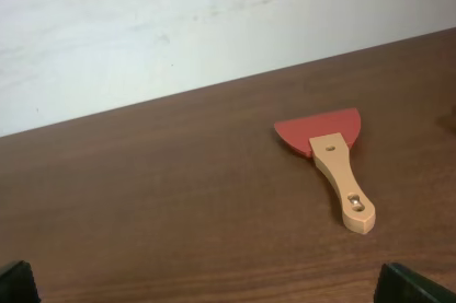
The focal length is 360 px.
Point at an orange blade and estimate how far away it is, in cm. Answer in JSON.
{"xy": [340, 121], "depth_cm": 42.6}
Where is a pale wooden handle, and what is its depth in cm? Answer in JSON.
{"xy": [330, 149], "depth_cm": 37.2}
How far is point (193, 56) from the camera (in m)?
0.608
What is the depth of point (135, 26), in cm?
58.0
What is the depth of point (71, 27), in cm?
58.0
